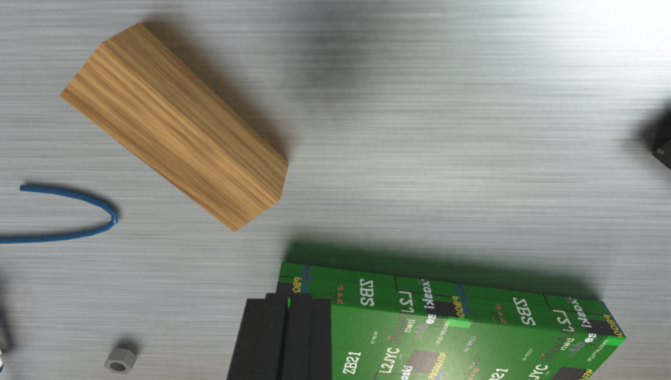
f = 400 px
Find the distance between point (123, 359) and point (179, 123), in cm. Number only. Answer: 19.8
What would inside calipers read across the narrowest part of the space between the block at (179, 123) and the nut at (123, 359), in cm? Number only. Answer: 16.0
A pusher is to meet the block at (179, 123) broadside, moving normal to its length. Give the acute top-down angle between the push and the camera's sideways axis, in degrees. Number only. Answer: 43
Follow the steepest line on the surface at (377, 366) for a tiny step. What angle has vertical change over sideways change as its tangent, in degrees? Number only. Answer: 0
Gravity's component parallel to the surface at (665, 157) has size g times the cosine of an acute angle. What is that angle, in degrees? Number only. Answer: 0
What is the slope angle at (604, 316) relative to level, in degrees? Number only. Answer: 90
